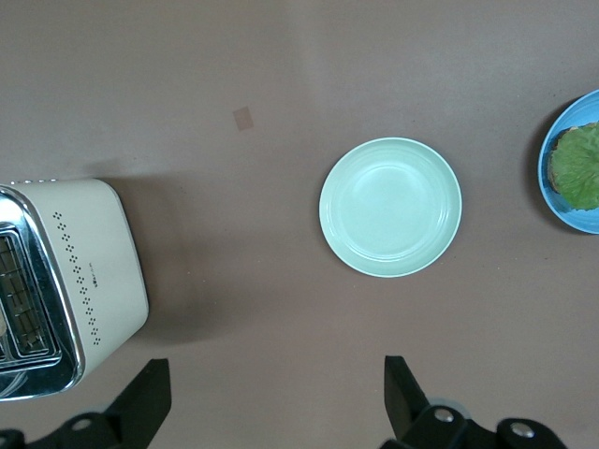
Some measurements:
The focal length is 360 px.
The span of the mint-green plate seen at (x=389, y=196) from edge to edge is 20.1 cm.
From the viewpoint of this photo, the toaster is 41.1 cm away.
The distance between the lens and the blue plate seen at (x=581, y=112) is 48.9 cm.
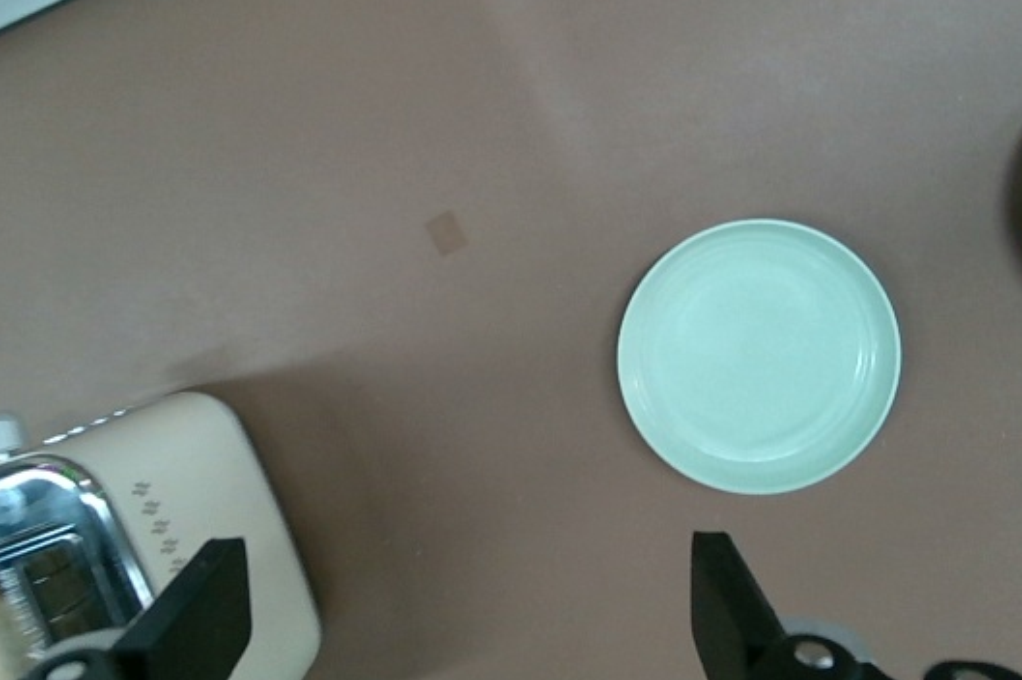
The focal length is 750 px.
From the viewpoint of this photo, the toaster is 42.7 cm away.
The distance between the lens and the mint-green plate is 55.1 cm.
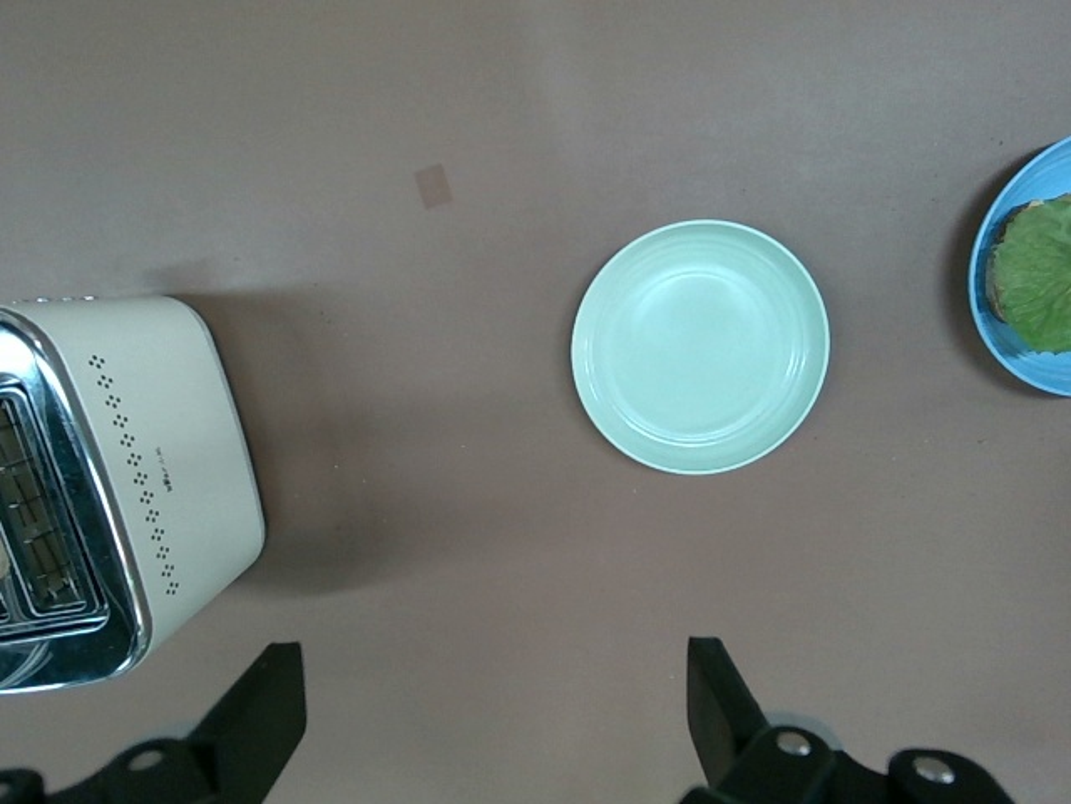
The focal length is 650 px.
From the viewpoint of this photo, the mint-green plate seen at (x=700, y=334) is 52.0 cm away.
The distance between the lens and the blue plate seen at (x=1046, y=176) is 48.0 cm.
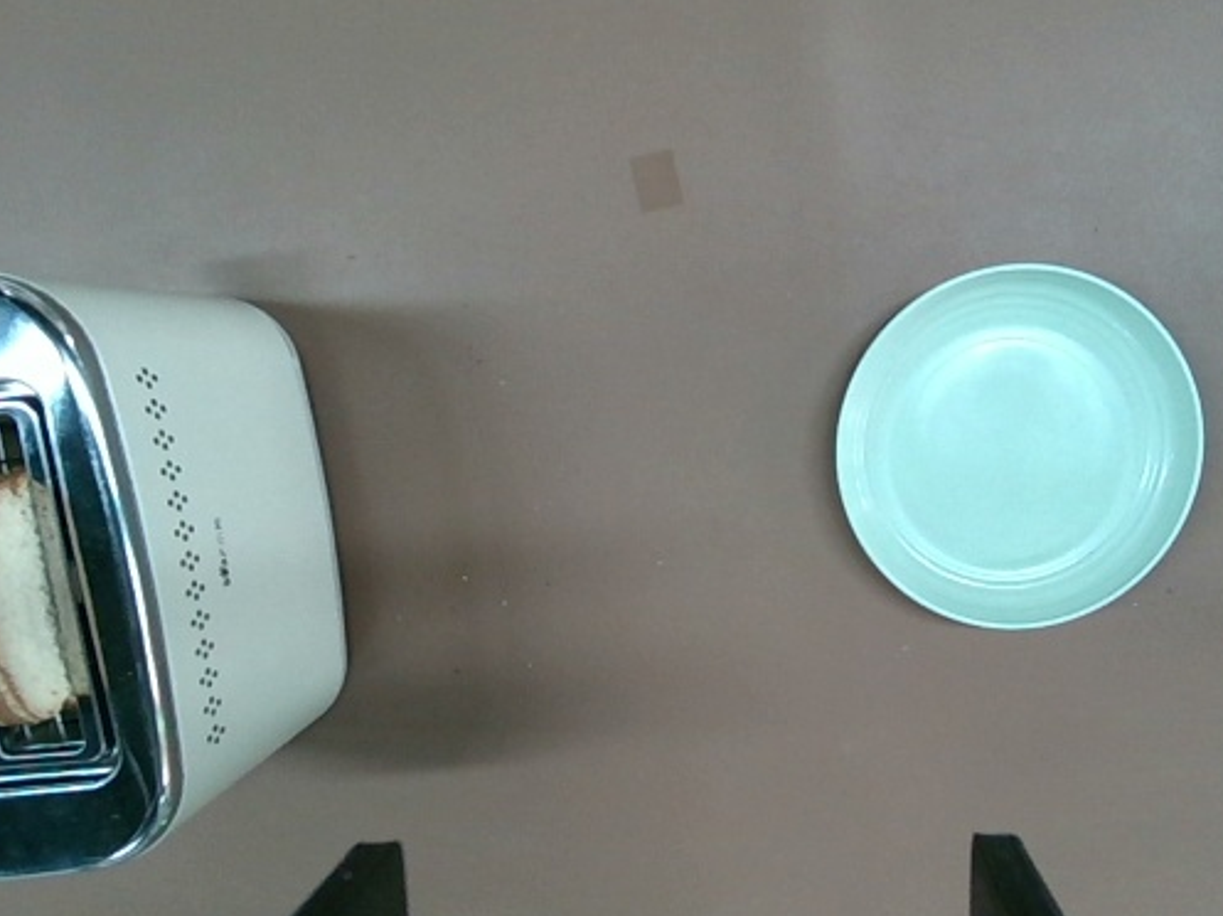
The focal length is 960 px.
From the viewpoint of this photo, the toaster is 39.8 cm away.
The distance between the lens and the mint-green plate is 53.3 cm.
